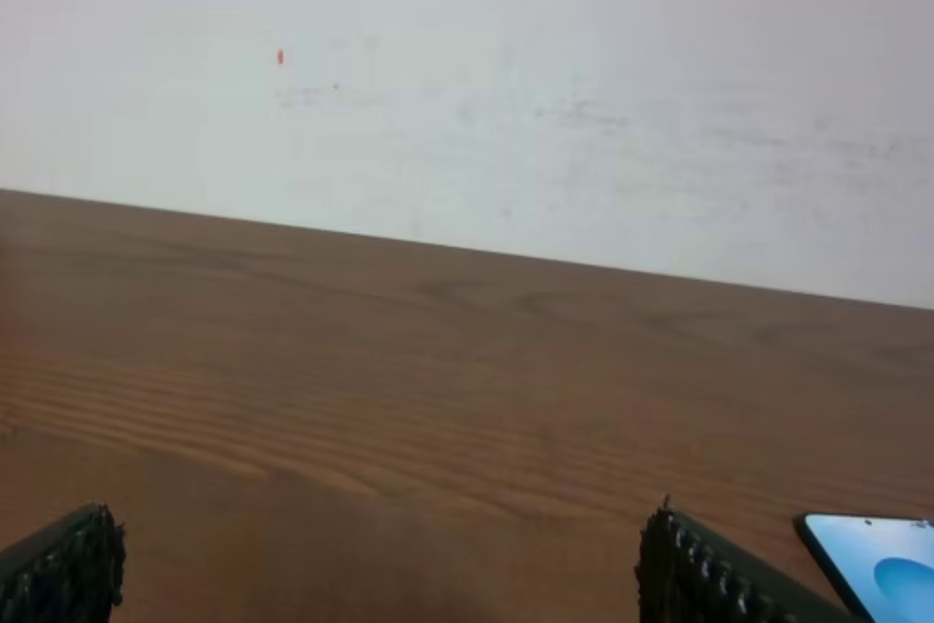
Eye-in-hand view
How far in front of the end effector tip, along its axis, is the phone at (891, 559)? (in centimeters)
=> The phone at (891, 559) is 14.7 cm ahead.
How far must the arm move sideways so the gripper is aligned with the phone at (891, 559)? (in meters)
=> Maybe 0.257 m to the right.
